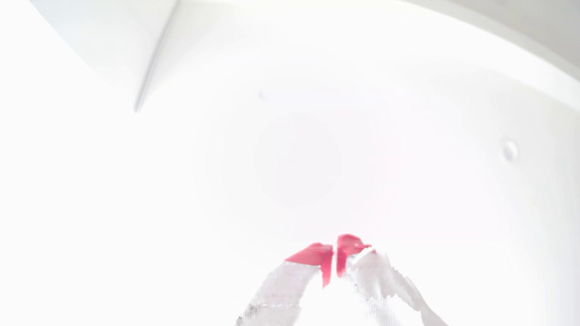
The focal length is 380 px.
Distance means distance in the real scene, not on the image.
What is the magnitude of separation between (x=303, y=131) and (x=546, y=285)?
0.725ft

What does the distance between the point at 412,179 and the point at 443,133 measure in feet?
0.12

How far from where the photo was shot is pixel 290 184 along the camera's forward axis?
0.675 feet

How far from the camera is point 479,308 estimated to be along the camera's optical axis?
21.1cm

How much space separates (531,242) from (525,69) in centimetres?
12.6

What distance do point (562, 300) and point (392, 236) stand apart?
184mm

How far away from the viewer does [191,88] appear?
0.692 ft

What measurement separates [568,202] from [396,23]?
0.19 meters

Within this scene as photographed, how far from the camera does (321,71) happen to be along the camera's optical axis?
213 millimetres

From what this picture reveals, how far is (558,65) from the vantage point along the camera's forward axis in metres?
0.21

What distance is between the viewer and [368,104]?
0.21 meters

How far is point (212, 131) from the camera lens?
210mm

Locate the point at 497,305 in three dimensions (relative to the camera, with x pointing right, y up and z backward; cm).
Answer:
(13.5, -9.5, -21.2)

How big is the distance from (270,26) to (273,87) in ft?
0.15

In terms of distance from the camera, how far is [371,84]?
21.4 centimetres

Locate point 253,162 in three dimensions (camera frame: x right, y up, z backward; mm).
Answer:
(-28, 4, -207)

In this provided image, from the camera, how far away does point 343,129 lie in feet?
0.69

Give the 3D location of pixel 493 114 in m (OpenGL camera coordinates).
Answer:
(0.127, 0.038, -0.220)
